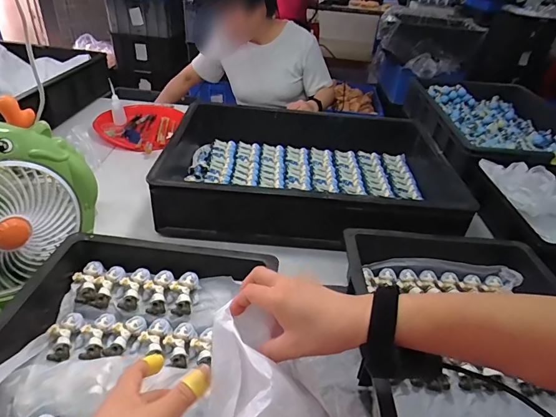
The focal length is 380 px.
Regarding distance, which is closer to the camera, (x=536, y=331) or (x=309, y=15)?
(x=536, y=331)

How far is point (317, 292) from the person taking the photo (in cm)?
35.4

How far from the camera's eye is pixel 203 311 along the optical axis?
1.788 ft

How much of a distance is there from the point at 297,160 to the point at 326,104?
455 mm

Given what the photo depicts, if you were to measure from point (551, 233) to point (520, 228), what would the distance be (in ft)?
0.377

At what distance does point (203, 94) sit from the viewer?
2.248 m

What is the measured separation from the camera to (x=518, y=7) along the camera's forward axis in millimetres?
1525

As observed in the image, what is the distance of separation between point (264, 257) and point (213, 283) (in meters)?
0.086

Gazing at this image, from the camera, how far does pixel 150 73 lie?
2.219 meters

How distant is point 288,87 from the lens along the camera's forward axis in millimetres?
1239

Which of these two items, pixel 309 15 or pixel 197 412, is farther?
pixel 309 15

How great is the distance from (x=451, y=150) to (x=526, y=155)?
0.143m

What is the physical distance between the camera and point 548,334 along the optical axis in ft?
0.912

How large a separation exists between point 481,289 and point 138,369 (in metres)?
0.512

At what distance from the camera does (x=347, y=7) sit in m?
2.556

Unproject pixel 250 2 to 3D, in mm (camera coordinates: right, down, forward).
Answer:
(-80, -603, 1104)

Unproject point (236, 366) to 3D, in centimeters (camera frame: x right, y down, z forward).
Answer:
(-3.9, 14.9, 35.6)

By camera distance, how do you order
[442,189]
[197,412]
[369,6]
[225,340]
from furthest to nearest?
1. [369,6]
2. [442,189]
3. [197,412]
4. [225,340]

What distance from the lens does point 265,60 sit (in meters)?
1.179

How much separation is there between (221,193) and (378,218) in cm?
27.6

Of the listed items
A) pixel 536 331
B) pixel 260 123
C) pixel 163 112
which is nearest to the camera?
pixel 536 331

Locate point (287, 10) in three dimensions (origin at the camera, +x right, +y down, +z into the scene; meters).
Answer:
(0.063, -1.320, 2.526)

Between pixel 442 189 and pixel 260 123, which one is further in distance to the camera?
pixel 260 123
